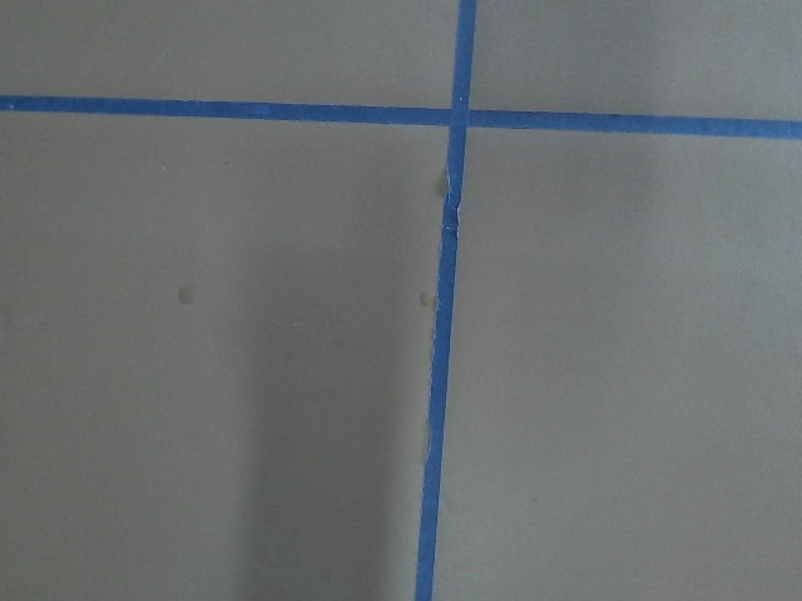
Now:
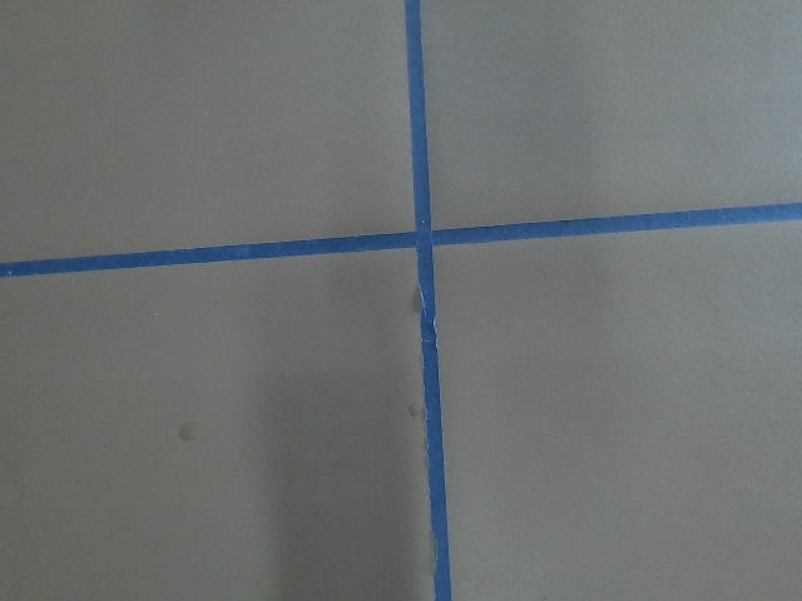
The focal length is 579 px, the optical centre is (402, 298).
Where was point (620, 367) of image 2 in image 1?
[649, 279]
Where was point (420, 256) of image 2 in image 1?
[452, 135]
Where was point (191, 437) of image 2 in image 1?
[190, 300]
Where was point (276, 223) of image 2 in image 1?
[300, 83]
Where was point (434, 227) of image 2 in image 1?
[471, 106]
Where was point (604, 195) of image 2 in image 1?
[662, 92]
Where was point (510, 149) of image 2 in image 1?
[566, 28]
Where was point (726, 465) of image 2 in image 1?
[742, 391]
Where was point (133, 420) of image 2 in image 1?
[132, 276]
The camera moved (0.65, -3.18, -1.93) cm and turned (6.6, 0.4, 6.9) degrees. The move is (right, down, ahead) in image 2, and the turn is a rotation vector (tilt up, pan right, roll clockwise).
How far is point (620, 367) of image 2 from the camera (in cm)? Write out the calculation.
In image 1: (649, 279)
Lens distortion: small
With the camera's turn undone = (649, 279) rotated by (-6.6, -0.4, -6.9) degrees = (644, 316)
Disparity in y = 316 - 367 = -51 px
Pixels from centre = 316 - 298 = 18 px
Depth = (focal length × move down - pixels from centre × move ahead) / disparity = (579 × (-3.18) - 18 × (-1.93)) / (-51) = (-1841.22 - (-34.74)) / (-51) = -1806.48 / (-51) = 35.4 cm
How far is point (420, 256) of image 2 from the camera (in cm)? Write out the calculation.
In image 1: (452, 135)
Lens distortion: small
With the camera's turn undone = (452, 135) rotated by (-6.6, -0.4, -6.9) degrees = (431, 201)
Disparity in y = 201 - 256 = -55 px
Pixels from centre = 201 - 298 = -97 px
Depth = (focal length × move down - pixels from centre × move ahead) / disparity = (579 × (-3.18) - (-97) × (-1.93)) / (-55) = (-1841.22 - 187.21) / (-55) = -2028.43 / (-55) = 36.9 cm
